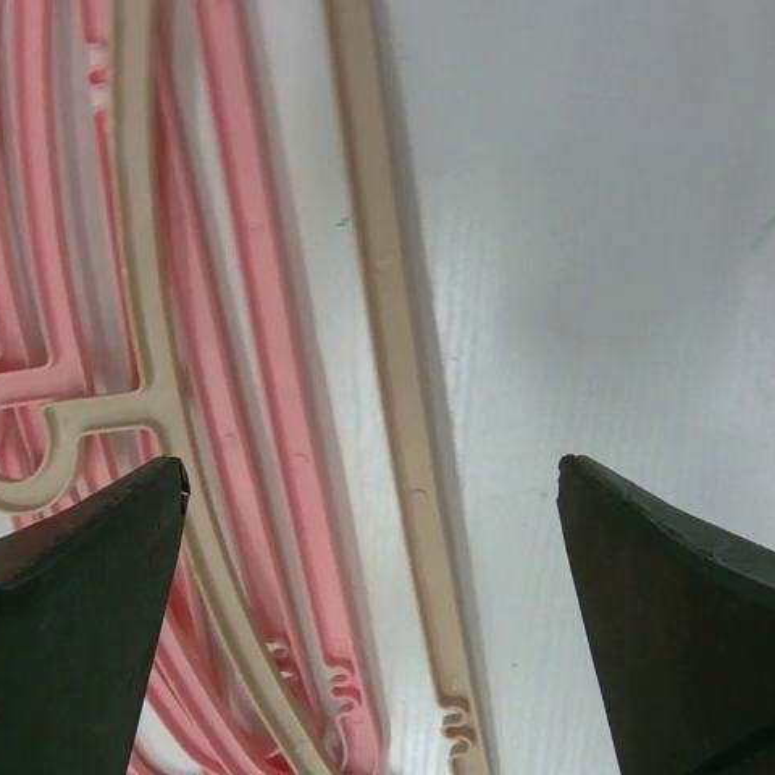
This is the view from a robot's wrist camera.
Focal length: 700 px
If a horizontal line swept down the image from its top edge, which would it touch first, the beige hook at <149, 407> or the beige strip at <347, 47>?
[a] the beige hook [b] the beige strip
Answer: b
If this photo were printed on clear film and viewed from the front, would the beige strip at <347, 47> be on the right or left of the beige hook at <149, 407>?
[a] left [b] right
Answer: b
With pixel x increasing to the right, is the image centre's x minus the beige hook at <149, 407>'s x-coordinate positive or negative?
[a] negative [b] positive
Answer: b
